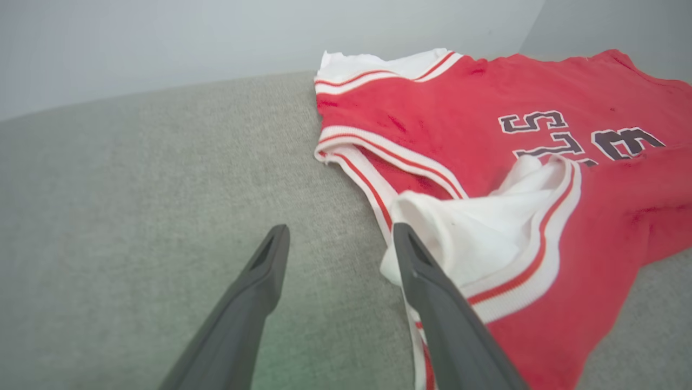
Is the spot at column 301, row 258 at less than 33cm from the camera? True or false?

true

Is the separation between the spot at column 330, row 274 and the camera under 9.8cm? True or false?

false

Could you check if the spot at column 549, row 125 is closer to the camera than 40cm? True or false?

true

Determine whether the spot at column 240, row 43 is positioned at a distance of less than 20cm from the camera. True or false?

false

Guess how far the spot at column 617, row 88 is from the lens.

~29.1cm

Is it the case that the spot at column 295, row 43 lies farther from the camera than the spot at column 421, row 177? True or false?

true

What's the spatial distance between the spot at column 330, row 274 and the spot at column 421, row 177?

~8.6cm

